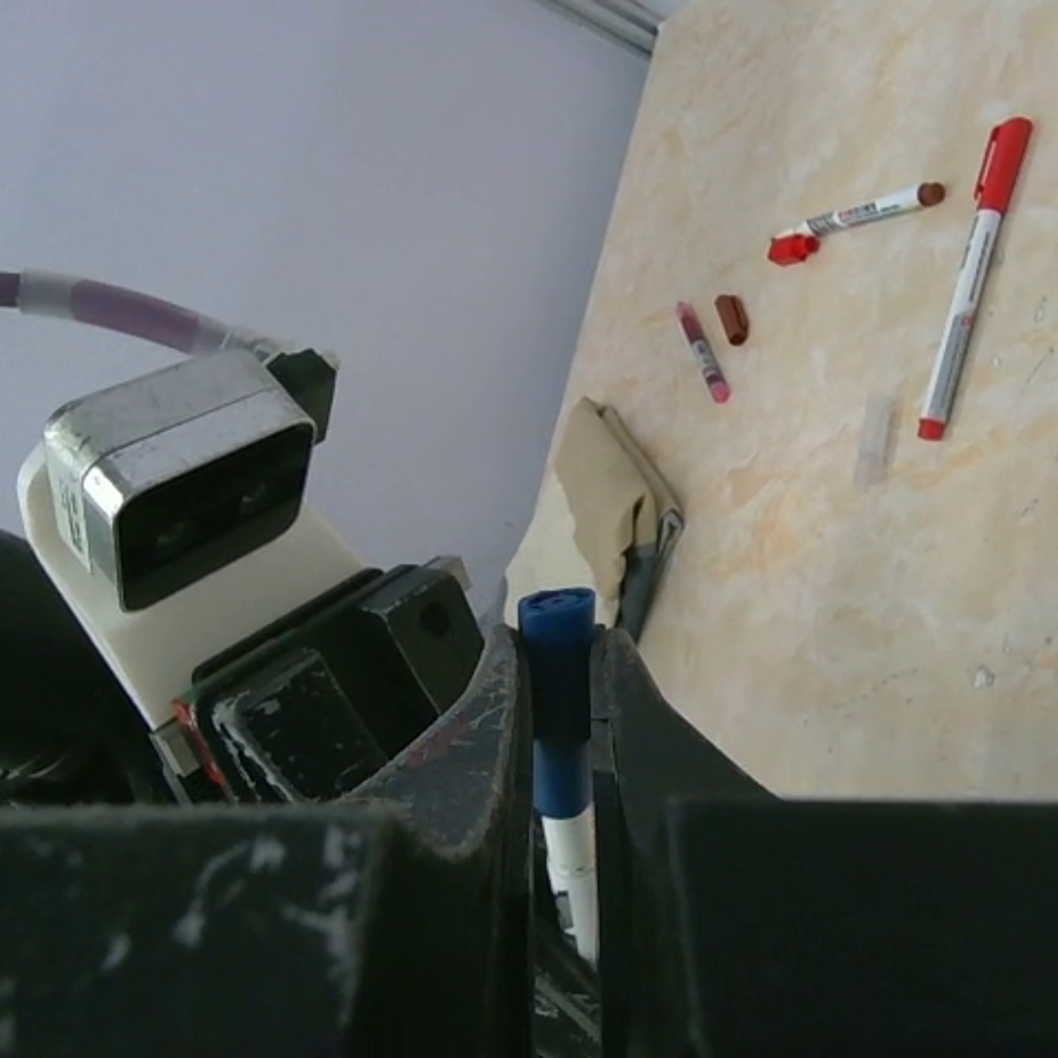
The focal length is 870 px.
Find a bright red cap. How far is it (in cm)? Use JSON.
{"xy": [1008, 142], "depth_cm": 36.1}
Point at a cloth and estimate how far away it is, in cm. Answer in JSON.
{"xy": [607, 523], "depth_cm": 54.8}
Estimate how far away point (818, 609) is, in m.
0.408
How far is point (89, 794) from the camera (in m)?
0.236
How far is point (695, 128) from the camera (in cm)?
68.4
